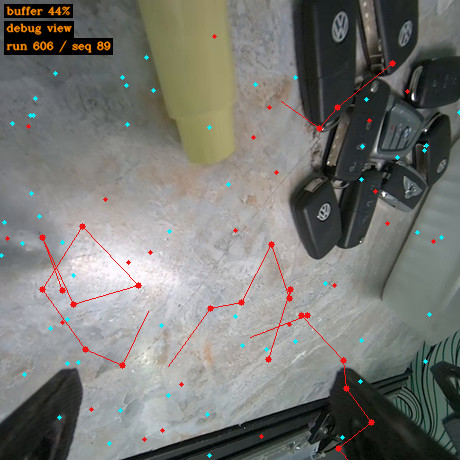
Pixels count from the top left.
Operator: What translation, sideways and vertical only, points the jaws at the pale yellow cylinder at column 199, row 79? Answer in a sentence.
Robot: The gripper is lined up with the pale yellow cylinder at column 199, row 79 once it moves 0.1 centimeters left and 9.3 centimeters up.
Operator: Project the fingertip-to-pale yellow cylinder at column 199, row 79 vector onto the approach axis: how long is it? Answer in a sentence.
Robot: The fingertips would come level with the pale yellow cylinder at column 199, row 79 after a forward move of 4.9 centimeters.
